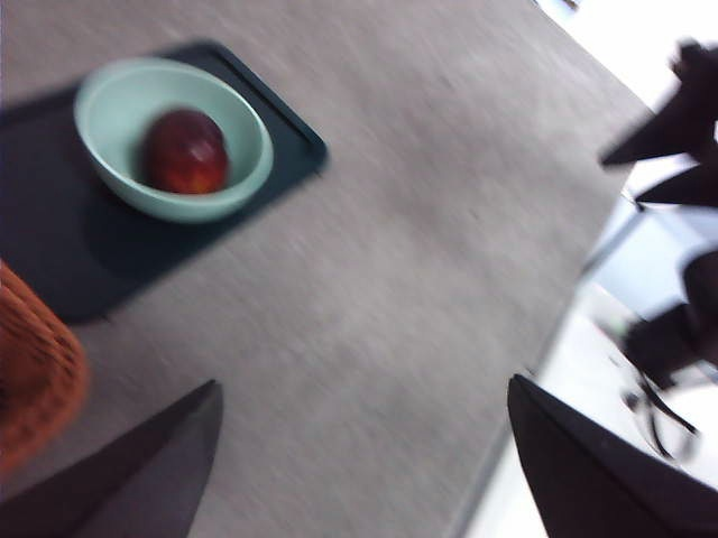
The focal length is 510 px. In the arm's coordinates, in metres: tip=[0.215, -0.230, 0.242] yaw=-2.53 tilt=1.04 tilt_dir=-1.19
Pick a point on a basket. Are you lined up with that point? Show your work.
Basket: pixel (43, 367)
Spot straight below the gripper: below the image
Offset right in the image ~ -0.108 m
Offset up in the image ~ 0.060 m
Image right, in the arm's axes = (cos(yaw), sin(yaw)) = (cos(-2.53), sin(-2.53)) = (-0.819, -0.574)
Image up, in the arm's axes = (-sin(yaw), cos(yaw)) = (0.574, -0.819)
Move = offset right * image right + offset up * image up = -0.108 * (-0.819, -0.574) + 0.060 * (0.574, -0.819) = (0.123, 0.013) m
Target = tip + move = (0.215, -0.230) + (0.123, 0.013) = (0.338, -0.217) m
Length of the move = sqrt(0.123**2 + 0.013**2) = 0.124 m
Lined up (within 0.02 m)? 0.124 >= 0.02, so no
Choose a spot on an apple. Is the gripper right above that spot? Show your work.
Apple: pixel (185, 157)
Spot straight below the gripper: below the image
Offset right in the image ~ -0.074 m
Offset up in the image ~ 0.215 m
Image right, in the arm's axes = (cos(yaw), sin(yaw)) = (cos(-2.53), sin(-2.53)) = (-0.819, -0.574)
Image up, in the arm's axes = (-sin(yaw), cos(yaw)) = (0.574, -0.819)
Move = offset right * image right + offset up * image up = -0.074 * (-0.819, -0.574) + 0.215 * (0.574, -0.819) = (0.184, -0.134) m
Target = tip + move = (0.215, -0.230) + (0.184, -0.134) = (0.399, -0.364) m
Length of the move = sqrt(0.184**2 + (-0.134)**2) = 0.228 m
Lined up (within 0.02 m)? 0.228 >= 0.02, so no
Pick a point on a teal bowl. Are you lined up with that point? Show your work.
Teal bowl: pixel (126, 94)
Spot straight below the gripper: below the image
Offset right in the image ~ -0.124 m
Offset up in the image ~ 0.269 m
Image right, in the arm's axes = (cos(yaw), sin(yaw)) = (cos(-2.53), sin(-2.53)) = (-0.819, -0.574)
Image up, in the arm's axes = (-sin(yaw), cos(yaw)) = (0.574, -0.819)
Move = offset right * image right + offset up * image up = -0.124 * (-0.819, -0.574) + 0.269 * (0.574, -0.819) = (0.256, -0.149) m
Target = tip + move = (0.215, -0.230) + (0.256, -0.149) = (0.471, -0.379) m
Length of the move = sqrt(0.256**2 + (-0.149)**2) = 0.296 m
Lined up (within 0.02 m)? 0.296 >= 0.02, so no
